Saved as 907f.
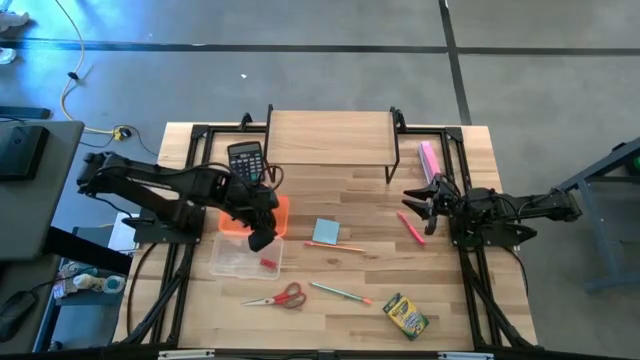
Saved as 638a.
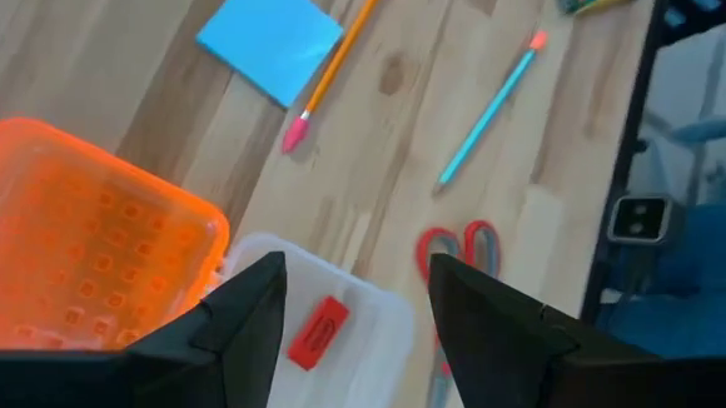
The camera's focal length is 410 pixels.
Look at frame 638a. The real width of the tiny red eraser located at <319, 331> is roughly 2.2 centimeters.
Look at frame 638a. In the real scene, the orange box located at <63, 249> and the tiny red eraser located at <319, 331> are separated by 16.7 centimeters, point to point.
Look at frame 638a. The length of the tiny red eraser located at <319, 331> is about 4.9 centimeters.
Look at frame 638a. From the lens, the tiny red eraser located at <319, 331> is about 27.8 centimeters away.
